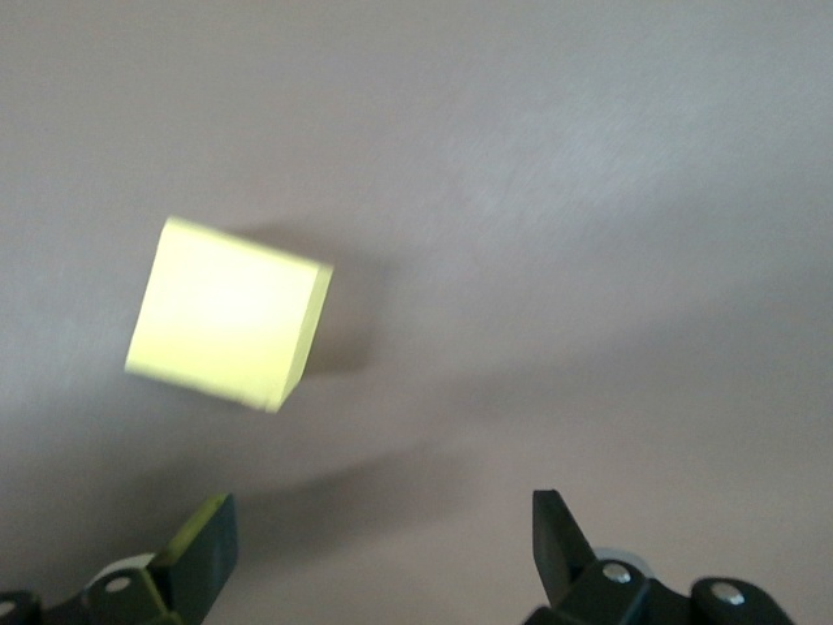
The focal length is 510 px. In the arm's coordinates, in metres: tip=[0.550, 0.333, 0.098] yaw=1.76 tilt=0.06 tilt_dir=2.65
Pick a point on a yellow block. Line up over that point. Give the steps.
Yellow block: pixel (232, 305)
Going straight down, the gripper lands at: (390, 414)
Offset right in the picture ≈ -0.064 m
Offset up in the picture ≈ 0.061 m
Picture right, in the arm's axes = (cos(yaw), sin(yaw)) = (cos(1.76), sin(1.76)) = (-0.188, 0.982)
Picture up, in the arm's axes = (-sin(yaw), cos(yaw)) = (-0.982, -0.188)
Move = offset right × picture right + offset up × picture up = -0.064 × (-0.188, 0.982) + 0.061 × (-0.982, -0.188) = (-0.048, -0.074) m
Target = tip + move = (0.550, 0.333) + (-0.048, -0.074) = (0.502, 0.259) m
Length of the move = √((-0.048)² + (-0.074)²) = 0.088 m
Lined up already (within 0.02 m)? 0.088 ≥ 0.02, so no
